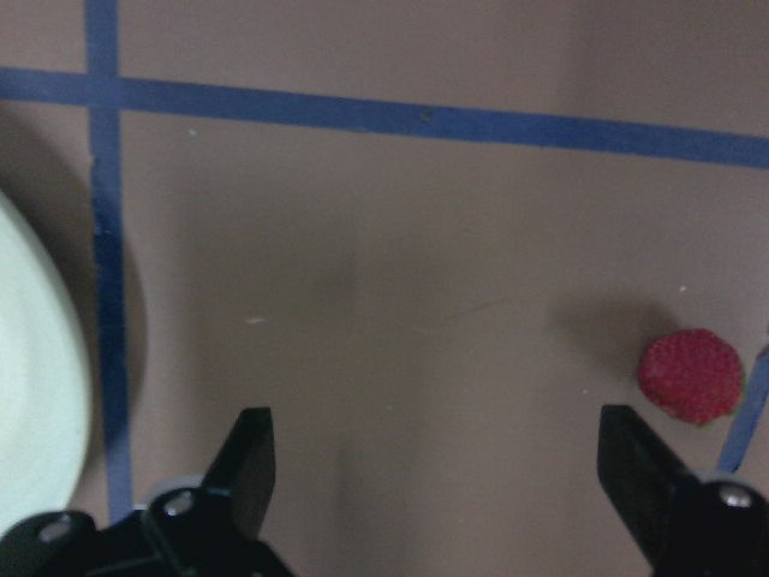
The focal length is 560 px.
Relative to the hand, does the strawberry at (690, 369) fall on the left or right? right
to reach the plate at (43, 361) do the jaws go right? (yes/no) No.
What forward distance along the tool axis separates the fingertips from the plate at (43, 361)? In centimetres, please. 2.5
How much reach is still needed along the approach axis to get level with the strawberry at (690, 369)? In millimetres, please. 24
